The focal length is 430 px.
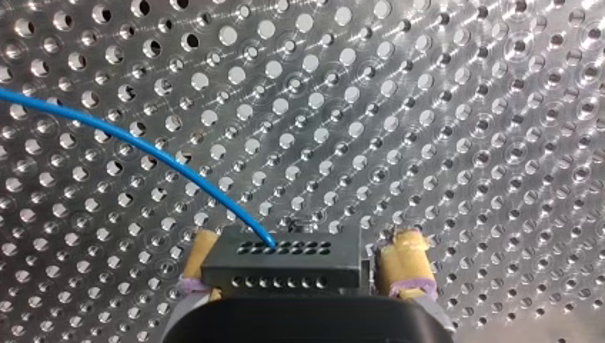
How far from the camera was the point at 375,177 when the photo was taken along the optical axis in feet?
0.847

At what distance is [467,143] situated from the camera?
25.2 cm

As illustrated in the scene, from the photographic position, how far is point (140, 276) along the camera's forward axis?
27.6 cm

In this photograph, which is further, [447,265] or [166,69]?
[447,265]

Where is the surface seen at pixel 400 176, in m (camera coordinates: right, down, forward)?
(0.058, -0.004, 0.258)

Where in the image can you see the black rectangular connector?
(286, 265)

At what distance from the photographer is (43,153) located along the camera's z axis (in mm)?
242

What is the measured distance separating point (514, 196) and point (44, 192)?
28.1 cm

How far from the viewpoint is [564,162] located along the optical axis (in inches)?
10.17

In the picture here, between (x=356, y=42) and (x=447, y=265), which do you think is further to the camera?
(x=447, y=265)

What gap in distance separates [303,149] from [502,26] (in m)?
0.124

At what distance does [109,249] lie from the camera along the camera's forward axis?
0.876ft

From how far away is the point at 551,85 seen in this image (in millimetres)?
239

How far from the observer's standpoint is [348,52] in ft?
0.751

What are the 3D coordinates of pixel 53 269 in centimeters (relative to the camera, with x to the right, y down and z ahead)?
(-15.8, 5.4, 27.3)

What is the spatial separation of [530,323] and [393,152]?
166 millimetres

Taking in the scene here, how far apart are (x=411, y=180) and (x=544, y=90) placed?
0.087 m

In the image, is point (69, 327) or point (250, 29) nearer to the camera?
point (250, 29)
